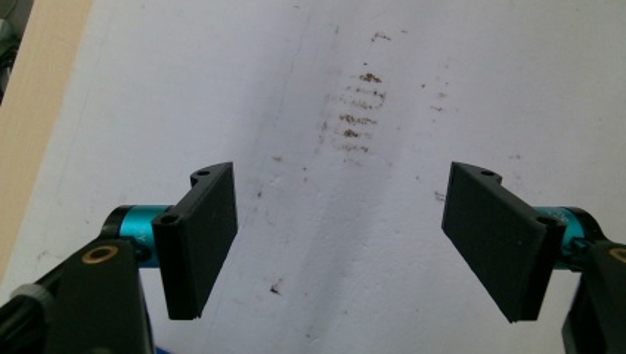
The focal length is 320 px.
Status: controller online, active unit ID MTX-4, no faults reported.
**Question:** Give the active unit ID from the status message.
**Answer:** MTX-4

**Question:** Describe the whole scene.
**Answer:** A whitish surface fills most of the view, with brown smudges and specks scattered over it and a light tan strip along the left edge. Two black gripper jaws reach in from the lower left and lower right, with nothing held between them. A small dark cluttered area shows at the top left corner.

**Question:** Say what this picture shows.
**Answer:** Two black gripper jaws with teal fittings are held open over a pale, scuffed surface with brown marks on it.

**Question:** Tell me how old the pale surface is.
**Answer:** I can't tell its age from the photo.

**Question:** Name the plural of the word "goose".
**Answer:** Geese

**Question:** If I'm looking through this camera, how far away is the brown smudges at (358,103) in cm?
**Answer:** 24.8

